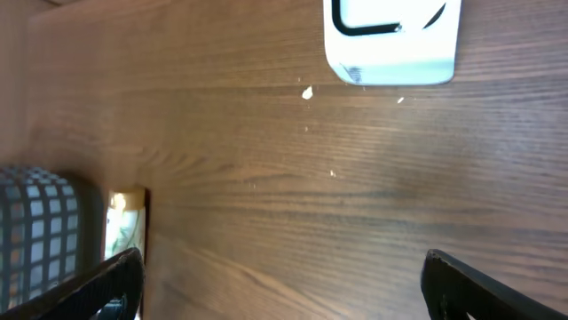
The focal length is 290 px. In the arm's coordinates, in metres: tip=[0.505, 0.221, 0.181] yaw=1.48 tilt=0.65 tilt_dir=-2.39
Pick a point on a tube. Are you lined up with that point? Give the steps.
Tube: at (125, 226)
Where the gripper would land, going straight down: (386, 195)
Gap right in the picture ≈ -0.330 m
Gap up in the picture ≈ -0.061 m
Picture right, in the arm's axes = (cos(yaw), sin(yaw)) = (cos(1.48), sin(1.48)) = (0.091, 0.996)
Picture up, in the arm's axes = (-sin(yaw), cos(yaw)) = (-0.996, 0.091)
Move = gap right × picture right + gap up × picture up = -0.330 × (0.091, 0.996) + (-0.061) × (-0.996, 0.091) = (0.031, -0.334) m
New position = tip + move = (0.505, 0.221) + (0.031, -0.334) = (0.536, -0.113) m
Length of the move = √(0.031² + (-0.334)²) = 0.335 m
Lined up (within 0.02 m)? 0.335 ≥ 0.02, so no
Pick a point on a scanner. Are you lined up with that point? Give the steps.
Scanner: at (395, 40)
Where the gripper would land, going straight down: (386, 195)
Gap right in the picture ≈ 0.016 m
Gap up in the picture ≈ 0.113 m
Picture right, in the arm's axes = (cos(yaw), sin(yaw)) = (cos(1.48), sin(1.48)) = (0.091, 0.996)
Picture up, in the arm's axes = (-sin(yaw), cos(yaw)) = (-0.996, 0.091)
Move = gap right × picture right + gap up × picture up = 0.016 × (0.091, 0.996) + 0.113 × (-0.996, 0.091) = (-0.111, 0.026) m
New position = tip + move = (0.505, 0.221) + (-0.111, 0.026) = (0.394, 0.247) m
Length of the move = √((-0.111)² + 0.026²) = 0.114 m
Lined up (within 0.02 m)? 0.114 ≥ 0.02, so no
